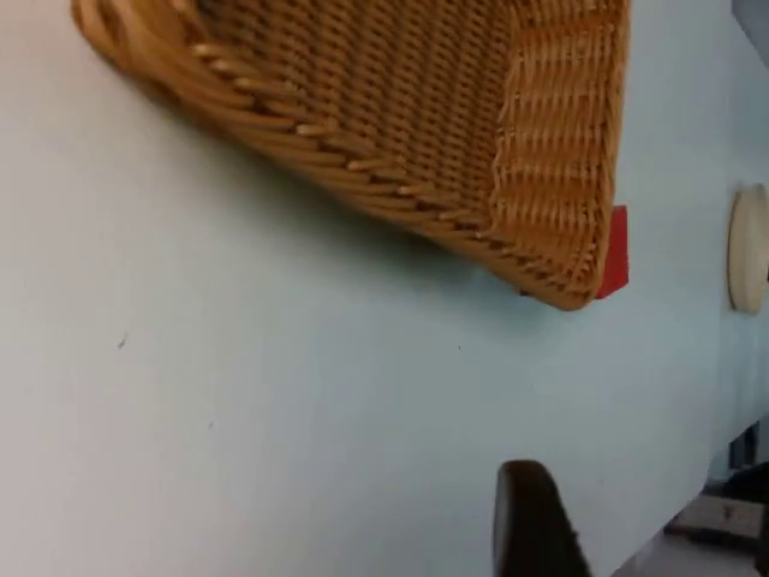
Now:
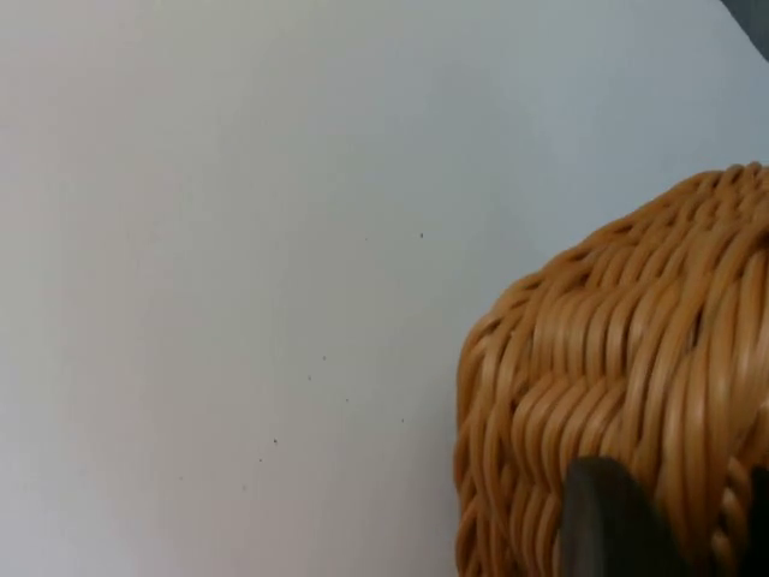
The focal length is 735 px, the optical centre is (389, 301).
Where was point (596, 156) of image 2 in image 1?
out of view
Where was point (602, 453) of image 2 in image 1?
moved
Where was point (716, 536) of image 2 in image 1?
on the gripper
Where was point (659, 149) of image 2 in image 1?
out of view
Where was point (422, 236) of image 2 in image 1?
out of view
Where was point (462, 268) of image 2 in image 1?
out of view
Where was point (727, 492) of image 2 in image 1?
on the gripper
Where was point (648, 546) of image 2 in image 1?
on the gripper
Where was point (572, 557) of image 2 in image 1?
on the gripper
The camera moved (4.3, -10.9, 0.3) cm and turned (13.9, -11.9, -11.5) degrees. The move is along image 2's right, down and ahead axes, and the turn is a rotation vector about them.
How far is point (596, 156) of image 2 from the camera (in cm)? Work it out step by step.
Match in image 1: out of view, so can't triangulate
Depth by eye ≈ 40.0 cm
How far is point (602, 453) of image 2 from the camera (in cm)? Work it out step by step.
Match in image 1: it moved, so can't triangulate
Depth by eye ≈ 12.7 cm
